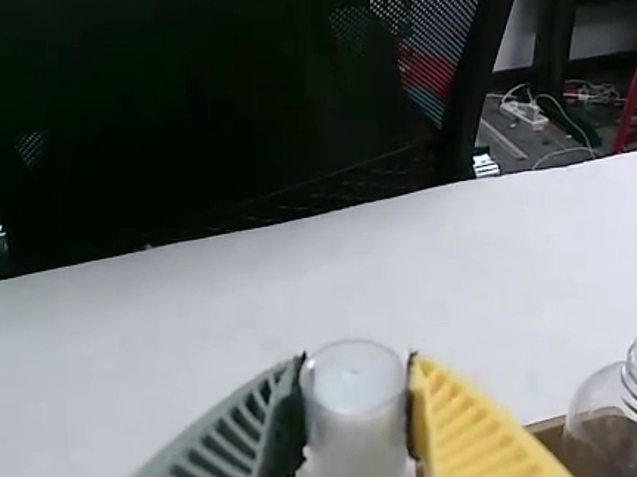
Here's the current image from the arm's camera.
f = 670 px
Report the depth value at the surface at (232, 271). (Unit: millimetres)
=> 312
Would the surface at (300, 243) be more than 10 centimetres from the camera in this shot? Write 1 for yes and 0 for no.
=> 1
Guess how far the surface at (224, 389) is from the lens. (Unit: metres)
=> 0.265
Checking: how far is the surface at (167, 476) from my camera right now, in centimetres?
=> 9.4
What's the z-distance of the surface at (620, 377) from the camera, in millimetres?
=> 173
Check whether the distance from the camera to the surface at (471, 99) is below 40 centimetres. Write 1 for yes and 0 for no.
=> 0
